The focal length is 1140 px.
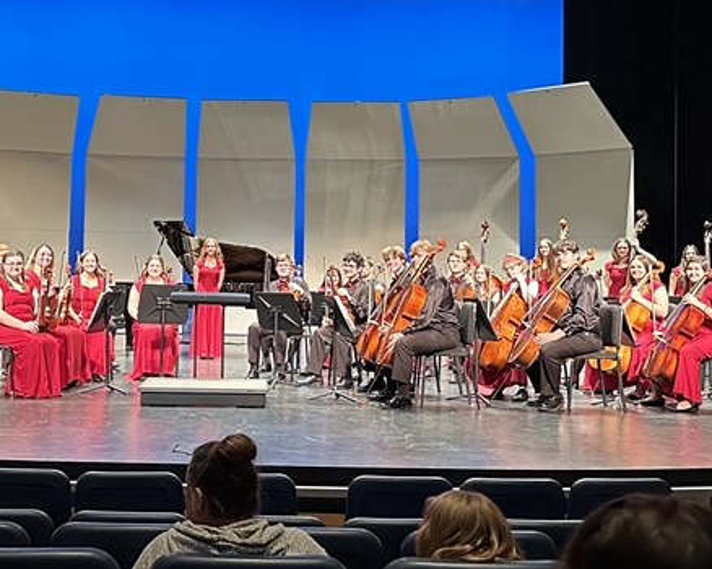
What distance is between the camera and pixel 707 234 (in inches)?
449

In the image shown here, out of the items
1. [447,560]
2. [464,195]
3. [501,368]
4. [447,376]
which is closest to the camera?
[447,560]

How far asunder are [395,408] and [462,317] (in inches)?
39.9

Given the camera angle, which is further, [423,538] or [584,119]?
[584,119]

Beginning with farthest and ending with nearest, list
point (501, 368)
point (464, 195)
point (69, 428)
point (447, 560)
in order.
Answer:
point (464, 195), point (501, 368), point (69, 428), point (447, 560)

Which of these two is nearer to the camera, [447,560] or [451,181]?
[447,560]

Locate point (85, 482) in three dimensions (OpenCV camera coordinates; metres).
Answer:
(-1.10, 0.81, 4.63)

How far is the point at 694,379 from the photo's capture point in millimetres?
9835

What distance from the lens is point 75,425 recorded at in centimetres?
789

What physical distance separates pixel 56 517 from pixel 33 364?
547 cm

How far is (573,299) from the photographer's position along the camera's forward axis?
9677 millimetres

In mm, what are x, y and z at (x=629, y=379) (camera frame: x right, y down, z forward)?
(2488, 860, 10801)

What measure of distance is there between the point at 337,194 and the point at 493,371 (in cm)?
660

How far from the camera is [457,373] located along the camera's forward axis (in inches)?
441

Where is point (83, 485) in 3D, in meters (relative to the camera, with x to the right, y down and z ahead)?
(-1.11, 0.82, 4.64)

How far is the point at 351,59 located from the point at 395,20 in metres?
0.86

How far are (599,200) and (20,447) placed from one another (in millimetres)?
10214

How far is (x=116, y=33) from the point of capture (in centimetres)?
1685

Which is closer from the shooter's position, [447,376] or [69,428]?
[69,428]

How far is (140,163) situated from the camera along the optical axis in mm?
16232

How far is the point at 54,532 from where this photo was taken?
345cm

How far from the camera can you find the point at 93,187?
1616 cm

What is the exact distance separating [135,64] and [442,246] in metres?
8.25
